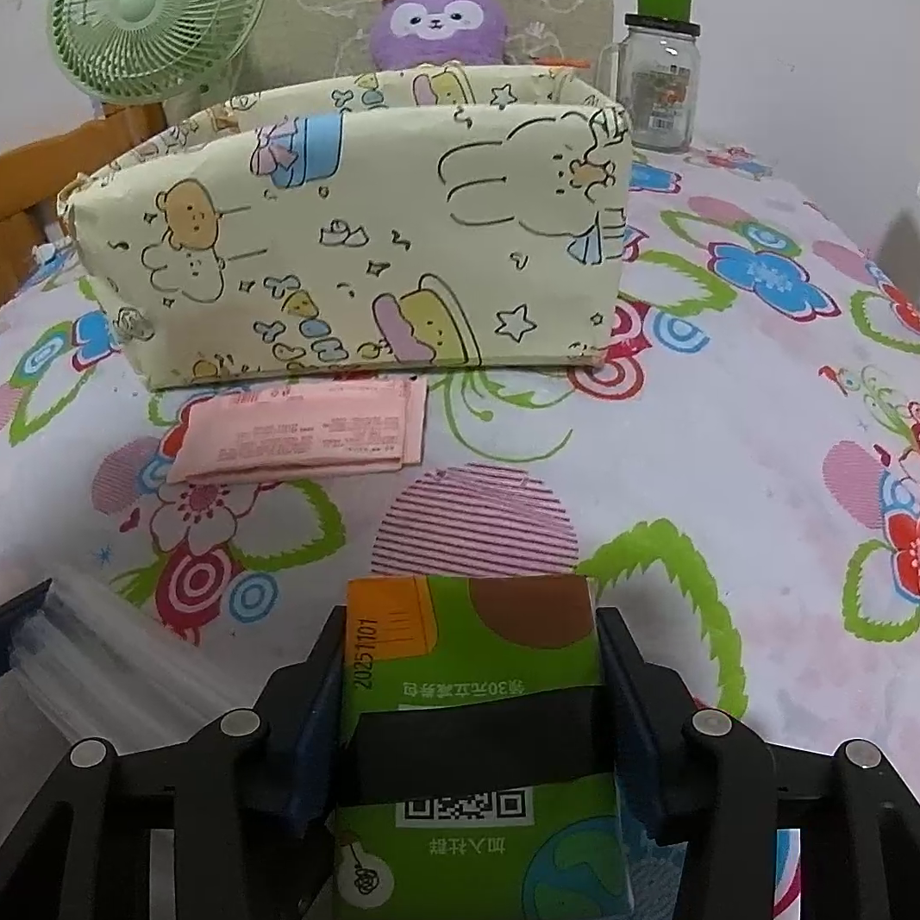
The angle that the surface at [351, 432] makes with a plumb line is 84 degrees.
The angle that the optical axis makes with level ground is 48 degrees.
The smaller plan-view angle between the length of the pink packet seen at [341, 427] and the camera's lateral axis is 2 degrees.
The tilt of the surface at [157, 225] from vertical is 0 degrees.
